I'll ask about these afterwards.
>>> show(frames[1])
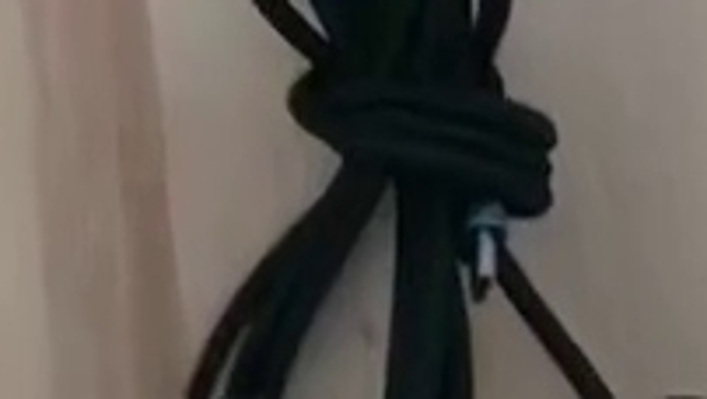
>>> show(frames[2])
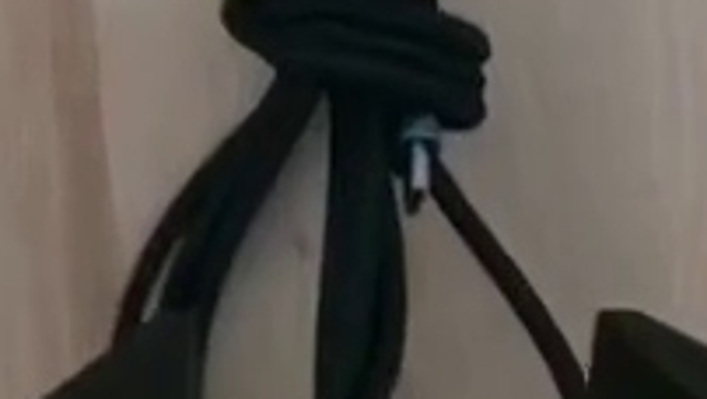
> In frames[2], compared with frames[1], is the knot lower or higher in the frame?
higher
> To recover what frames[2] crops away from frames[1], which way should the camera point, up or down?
up
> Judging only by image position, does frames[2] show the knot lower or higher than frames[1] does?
higher
